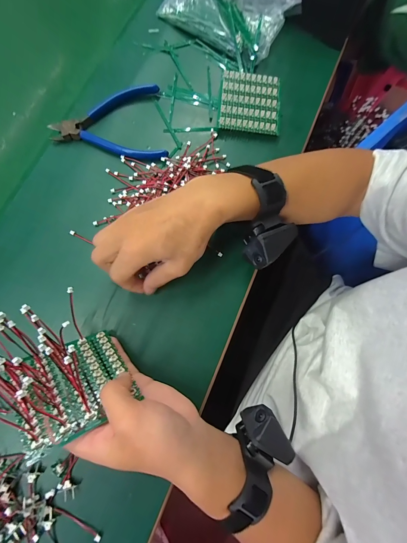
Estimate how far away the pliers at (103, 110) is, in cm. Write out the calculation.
Opposite edges: (48, 126), (168, 153)
Physical span across the line of sight ≈ 15.7 cm
Span in pixels = √((168 - 48)² + (153 - 126)²) = 123 px
Focal length ≈ 260 px
Distance = focal length × physical span / span in pixels = 260 × 15.7 / 123 = 33.2 cm
